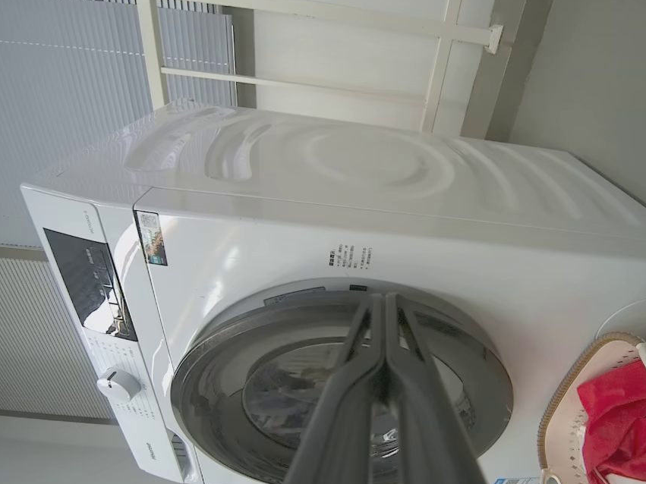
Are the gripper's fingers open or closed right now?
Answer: They look closed or nearly closed.
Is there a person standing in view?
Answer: No, nobody is visible.
How far away from the viewer does the spot at x=17, y=261 sit?
Answer: 67.9 in
Calculate the distance from the door near x=222, y=366 to the spot at x=311, y=359.
Answer: 4.7 in
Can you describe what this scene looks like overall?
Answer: The view is turned sideways and shows a white front-loading washing machine with a round dark door, a control panel and a dial. A basket holding something red sits near its base, with pale railings and blinds around the machine. Dark gripper fingers reach in front of the door.
